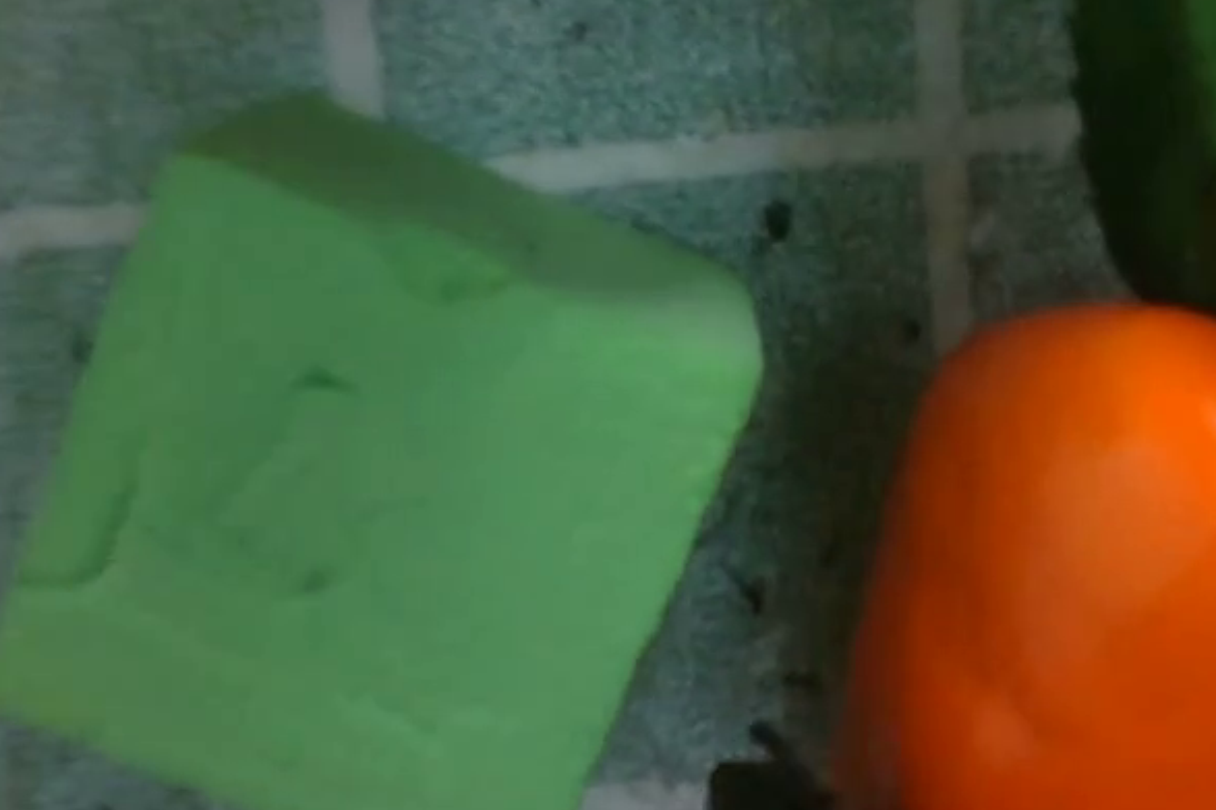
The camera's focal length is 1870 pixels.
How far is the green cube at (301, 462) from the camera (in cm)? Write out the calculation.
True size ≈ 3.4 cm
Edges: (84, 374), (665, 611)
Apparent size = √((665 − 84)² + (611 − 374)²) = 627 px
Depth = focal length × true size / apparent size = 1870 × 3.4 / 627 = 10.1 cm
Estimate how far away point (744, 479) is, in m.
0.134
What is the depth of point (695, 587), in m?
0.136
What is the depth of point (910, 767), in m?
0.107
